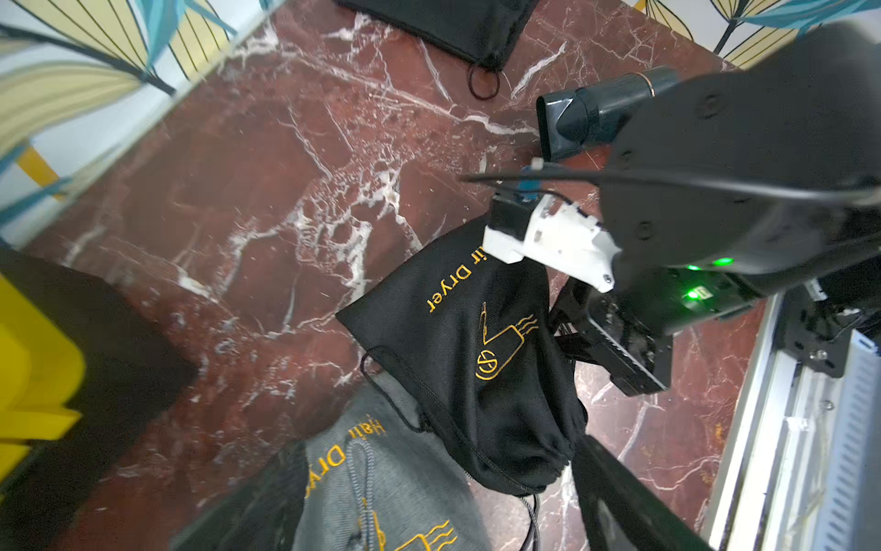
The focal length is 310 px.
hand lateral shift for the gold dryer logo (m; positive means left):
-0.050
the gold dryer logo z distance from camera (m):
0.245
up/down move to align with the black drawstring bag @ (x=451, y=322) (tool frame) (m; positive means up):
-0.052
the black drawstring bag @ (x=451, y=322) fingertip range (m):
0.146
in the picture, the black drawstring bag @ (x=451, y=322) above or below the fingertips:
above
